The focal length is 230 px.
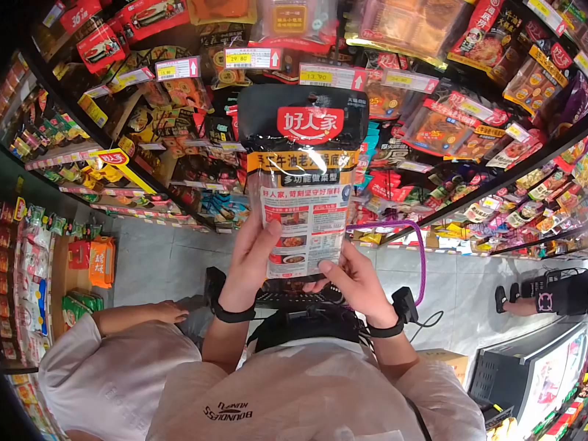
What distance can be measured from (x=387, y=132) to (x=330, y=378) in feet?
2.335

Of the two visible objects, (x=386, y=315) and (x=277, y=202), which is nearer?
(x=277, y=202)

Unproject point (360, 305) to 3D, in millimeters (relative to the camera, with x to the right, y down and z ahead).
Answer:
(90, 118, 288)

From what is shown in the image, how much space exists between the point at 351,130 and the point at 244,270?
19.8 cm

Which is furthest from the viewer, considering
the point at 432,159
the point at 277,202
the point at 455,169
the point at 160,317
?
the point at 432,159

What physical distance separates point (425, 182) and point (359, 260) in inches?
31.41

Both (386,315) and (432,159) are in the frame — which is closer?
(386,315)

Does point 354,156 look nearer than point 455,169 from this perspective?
Yes

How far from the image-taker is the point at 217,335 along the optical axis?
0.331 meters

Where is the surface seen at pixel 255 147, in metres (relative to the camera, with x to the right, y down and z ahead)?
(-0.038, -0.071, 0.210)

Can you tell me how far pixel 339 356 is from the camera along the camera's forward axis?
1.153 ft

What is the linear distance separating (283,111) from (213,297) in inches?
10.93

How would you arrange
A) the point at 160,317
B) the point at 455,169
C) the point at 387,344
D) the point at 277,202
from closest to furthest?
the point at 277,202, the point at 387,344, the point at 160,317, the point at 455,169

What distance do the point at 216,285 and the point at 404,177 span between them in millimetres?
883

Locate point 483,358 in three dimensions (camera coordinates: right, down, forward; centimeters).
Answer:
(157.3, 118.3, 112.3)

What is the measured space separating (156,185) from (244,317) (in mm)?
763

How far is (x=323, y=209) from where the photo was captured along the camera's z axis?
252mm

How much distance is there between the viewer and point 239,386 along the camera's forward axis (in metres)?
0.255

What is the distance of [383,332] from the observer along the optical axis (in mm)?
311

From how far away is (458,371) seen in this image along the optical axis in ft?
3.216

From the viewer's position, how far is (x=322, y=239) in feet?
0.907

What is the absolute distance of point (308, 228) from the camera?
0.262 metres

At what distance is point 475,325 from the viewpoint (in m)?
1.326
